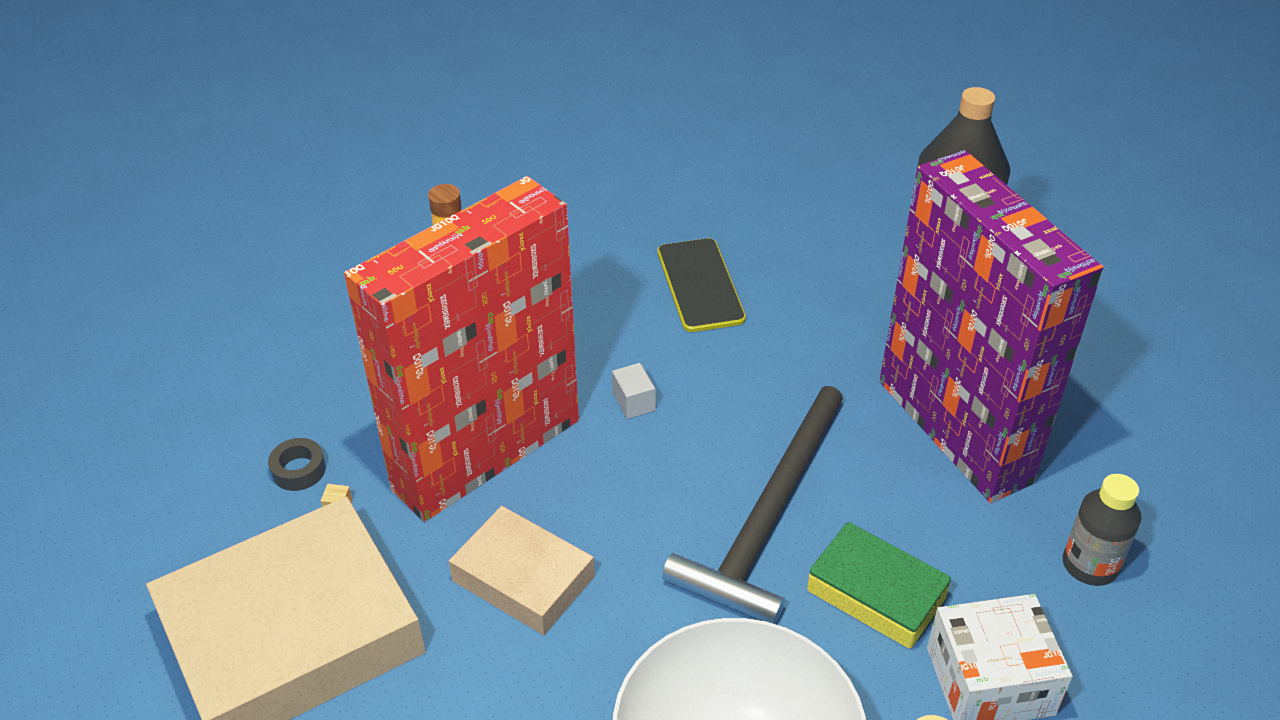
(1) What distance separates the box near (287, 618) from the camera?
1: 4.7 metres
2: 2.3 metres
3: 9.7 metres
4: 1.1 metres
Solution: 4: 1.1 metres
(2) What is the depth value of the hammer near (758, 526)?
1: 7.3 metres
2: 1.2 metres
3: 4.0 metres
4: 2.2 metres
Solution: 2: 1.2 metres
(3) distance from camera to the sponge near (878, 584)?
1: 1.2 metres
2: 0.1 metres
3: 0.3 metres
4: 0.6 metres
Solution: 1: 1.2 metres
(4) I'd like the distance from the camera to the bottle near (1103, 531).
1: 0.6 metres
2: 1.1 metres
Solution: 2: 1.1 metres
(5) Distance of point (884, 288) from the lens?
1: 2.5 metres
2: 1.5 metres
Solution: 2: 1.5 metres
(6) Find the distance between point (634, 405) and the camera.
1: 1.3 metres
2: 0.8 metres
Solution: 1: 1.3 metres
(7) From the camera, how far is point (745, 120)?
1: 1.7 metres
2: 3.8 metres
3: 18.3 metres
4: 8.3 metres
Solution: 1: 1.7 metres
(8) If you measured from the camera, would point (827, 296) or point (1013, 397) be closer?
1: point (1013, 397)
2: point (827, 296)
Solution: 1: point (1013, 397)
